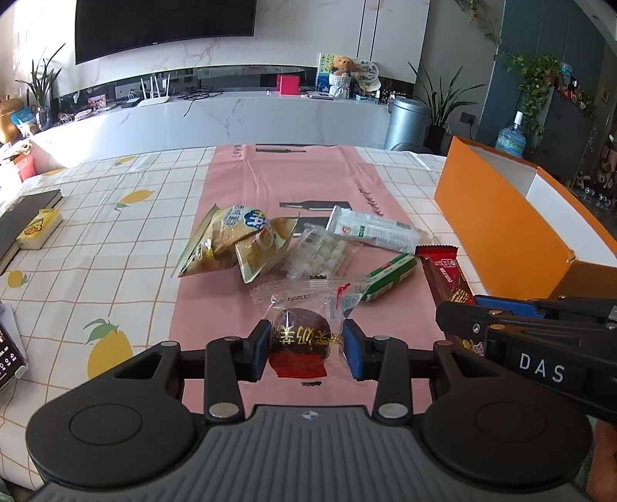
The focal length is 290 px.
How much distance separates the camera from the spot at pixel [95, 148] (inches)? Somewhere near 52.3 in.
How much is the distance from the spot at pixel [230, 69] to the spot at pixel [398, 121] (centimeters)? approx 110.8 cm
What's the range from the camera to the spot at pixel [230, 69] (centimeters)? The camera is 150.1 cm from the spot at pixel [230, 69].
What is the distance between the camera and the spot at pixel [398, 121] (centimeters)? 152.5 cm, roughly.
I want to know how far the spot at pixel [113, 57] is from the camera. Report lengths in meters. The camera is 1.162 m from the spot at pixel [113, 57].
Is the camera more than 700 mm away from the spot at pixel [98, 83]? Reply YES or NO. YES
